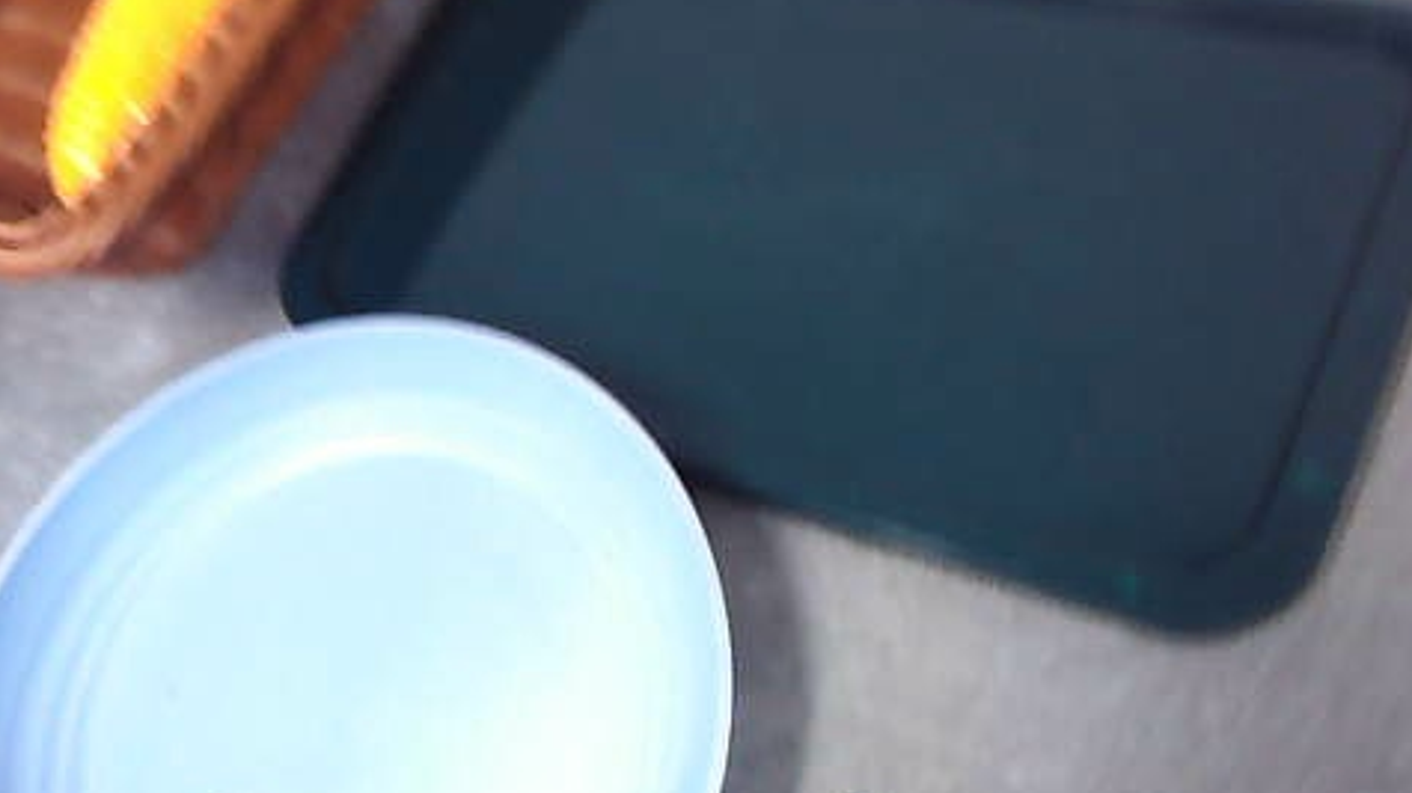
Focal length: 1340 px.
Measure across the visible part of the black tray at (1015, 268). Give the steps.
True span ≈ 27.1 cm
Opposite edges: (419, 41), (1396, 353)
Span in the image = √((1396 - 419)² + (353 - 41)²) = 1026 px
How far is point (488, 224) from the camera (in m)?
0.37
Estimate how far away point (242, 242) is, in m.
0.40
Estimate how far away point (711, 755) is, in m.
0.27
